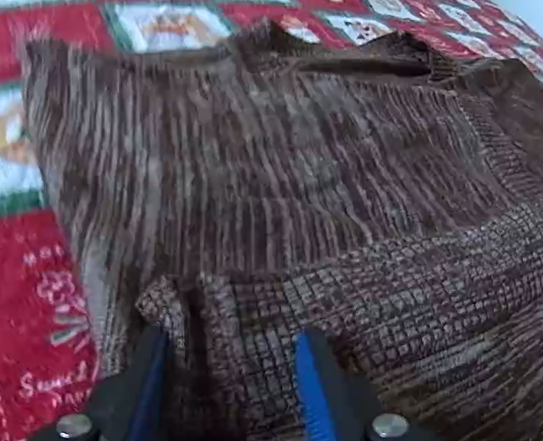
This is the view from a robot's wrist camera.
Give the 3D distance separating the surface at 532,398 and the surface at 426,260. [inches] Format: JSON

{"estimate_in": 2.7}

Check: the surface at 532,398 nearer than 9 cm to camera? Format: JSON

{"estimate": false}

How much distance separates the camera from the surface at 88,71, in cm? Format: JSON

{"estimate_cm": 18.5}

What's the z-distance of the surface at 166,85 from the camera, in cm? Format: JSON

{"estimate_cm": 20.7}

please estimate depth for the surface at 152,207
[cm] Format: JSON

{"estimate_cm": 14.9}

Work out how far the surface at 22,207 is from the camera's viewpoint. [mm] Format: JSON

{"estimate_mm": 149}

